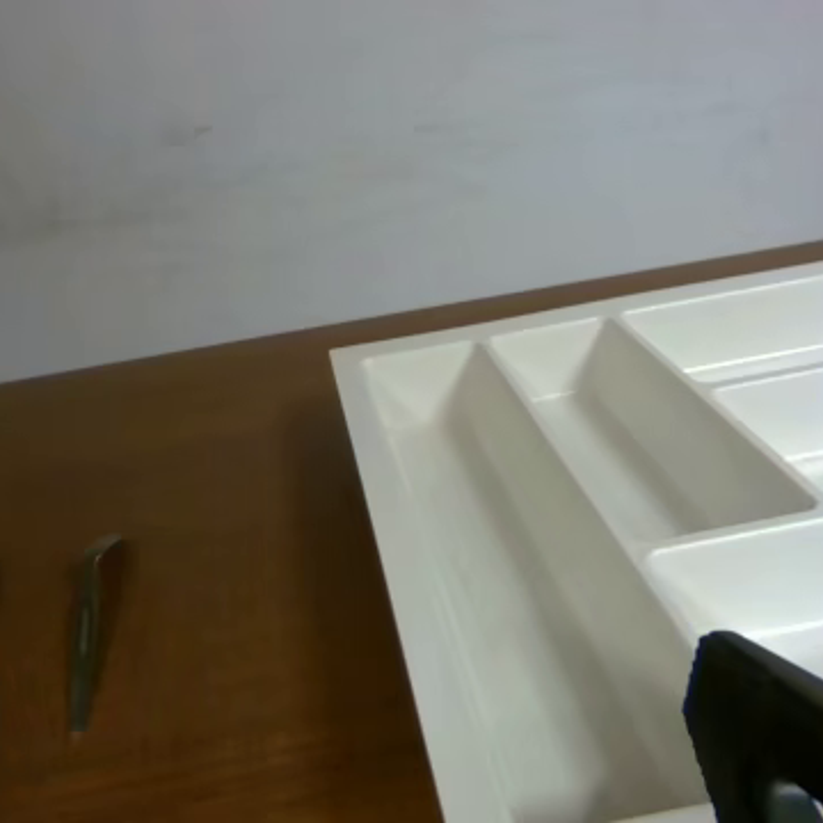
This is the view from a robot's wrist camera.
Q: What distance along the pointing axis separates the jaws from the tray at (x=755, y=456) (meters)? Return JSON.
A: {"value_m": 0.207}
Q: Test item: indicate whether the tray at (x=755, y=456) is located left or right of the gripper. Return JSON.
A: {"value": "right"}
